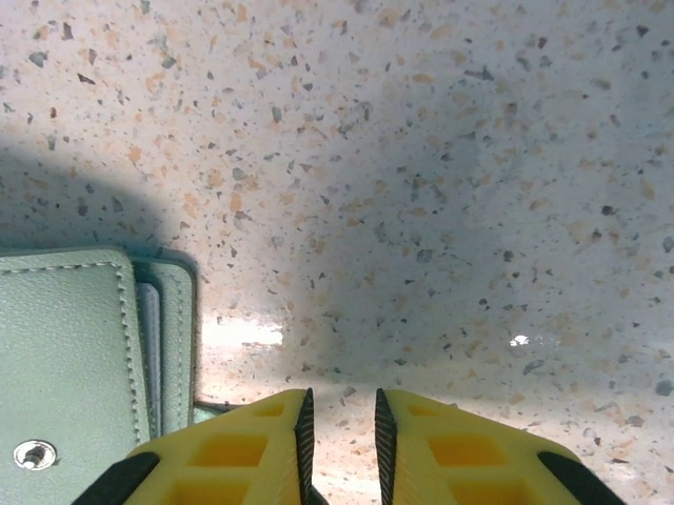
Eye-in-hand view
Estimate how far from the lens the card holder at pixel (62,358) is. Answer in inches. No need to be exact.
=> 4 in.
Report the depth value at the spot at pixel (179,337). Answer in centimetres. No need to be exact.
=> 10 cm.
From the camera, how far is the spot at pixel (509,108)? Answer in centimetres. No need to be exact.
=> 8 cm.
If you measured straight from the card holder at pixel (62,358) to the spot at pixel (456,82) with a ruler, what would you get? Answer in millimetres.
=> 104 mm.
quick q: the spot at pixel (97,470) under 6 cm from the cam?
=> No.
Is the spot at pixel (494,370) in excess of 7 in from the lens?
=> No.
